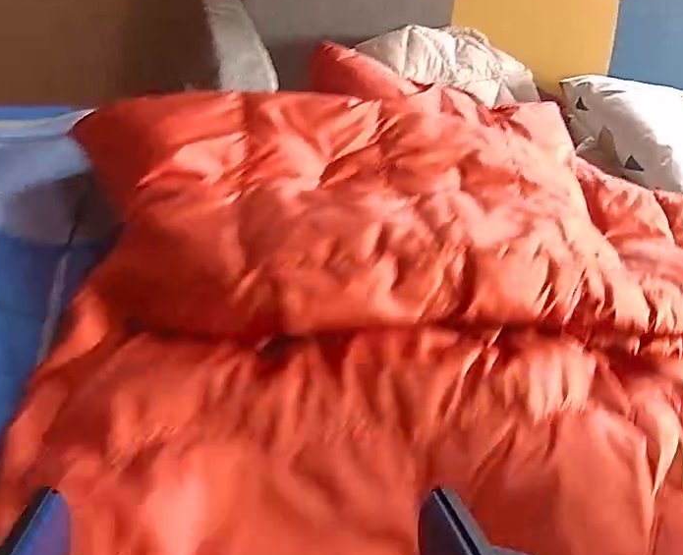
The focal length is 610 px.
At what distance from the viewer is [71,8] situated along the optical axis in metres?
1.166

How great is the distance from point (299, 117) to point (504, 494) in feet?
0.644

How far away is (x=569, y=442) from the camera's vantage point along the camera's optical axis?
197 mm

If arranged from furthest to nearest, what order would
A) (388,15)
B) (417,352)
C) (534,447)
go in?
1. (388,15)
2. (417,352)
3. (534,447)

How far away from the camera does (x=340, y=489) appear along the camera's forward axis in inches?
6.67

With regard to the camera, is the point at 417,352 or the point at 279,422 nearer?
the point at 279,422

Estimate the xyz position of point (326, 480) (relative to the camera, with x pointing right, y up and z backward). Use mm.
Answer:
(-3, -59, -170)

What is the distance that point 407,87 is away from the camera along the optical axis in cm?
40.5

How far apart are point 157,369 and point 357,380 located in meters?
0.067

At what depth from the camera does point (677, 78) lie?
118.4 centimetres

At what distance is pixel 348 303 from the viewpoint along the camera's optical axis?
209 millimetres

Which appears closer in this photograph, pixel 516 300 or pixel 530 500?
pixel 530 500

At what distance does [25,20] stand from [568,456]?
1399mm

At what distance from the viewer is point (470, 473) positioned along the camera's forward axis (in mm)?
188

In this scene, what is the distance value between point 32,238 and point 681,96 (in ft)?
3.594

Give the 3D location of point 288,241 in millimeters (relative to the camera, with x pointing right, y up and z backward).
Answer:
(-19, 13, -215)

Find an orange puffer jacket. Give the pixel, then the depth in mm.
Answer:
[389, 396], 202 mm

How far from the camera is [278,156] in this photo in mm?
268
